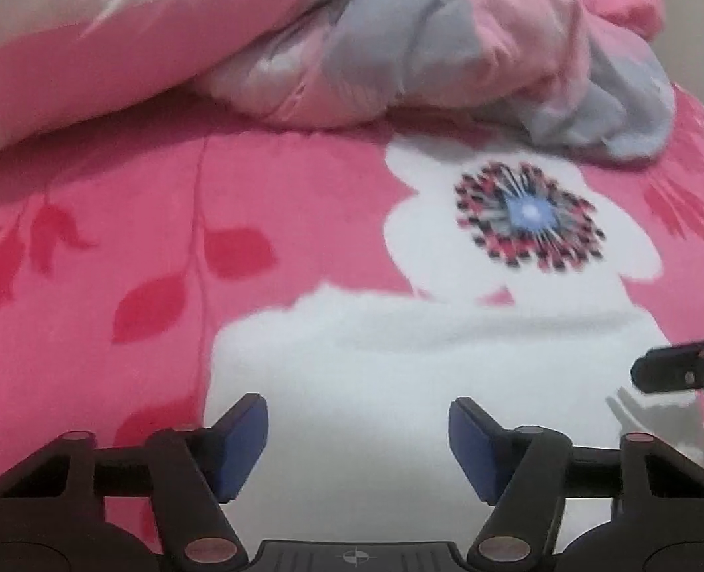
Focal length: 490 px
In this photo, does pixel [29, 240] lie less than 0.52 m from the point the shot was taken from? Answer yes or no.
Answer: Yes.
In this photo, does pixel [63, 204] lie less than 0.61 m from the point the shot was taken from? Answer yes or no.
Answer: Yes.
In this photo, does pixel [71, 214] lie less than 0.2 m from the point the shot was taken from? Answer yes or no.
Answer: No.
